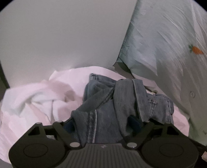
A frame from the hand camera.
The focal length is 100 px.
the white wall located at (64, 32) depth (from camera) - 17 centimeters
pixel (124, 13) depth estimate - 22 centimeters
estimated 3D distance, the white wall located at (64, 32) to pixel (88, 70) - 12 centimeters
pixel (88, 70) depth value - 25 centimeters
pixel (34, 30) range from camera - 12 centimeters
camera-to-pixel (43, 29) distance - 13 centimeters
